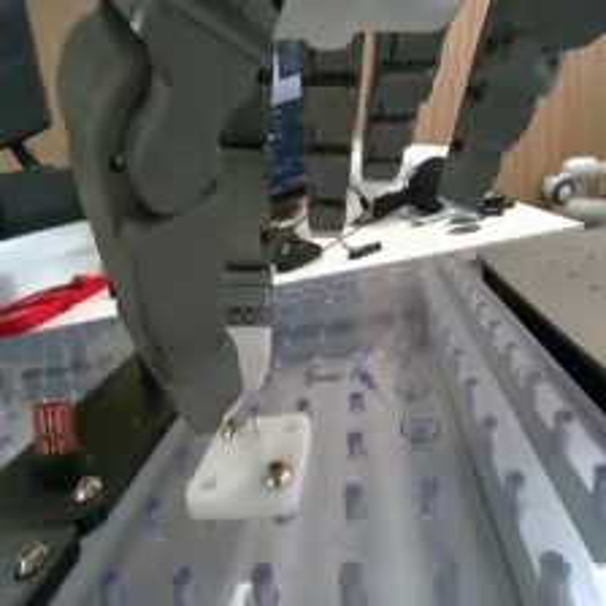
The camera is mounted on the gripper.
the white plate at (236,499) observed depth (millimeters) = 121
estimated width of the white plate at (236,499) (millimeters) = 41
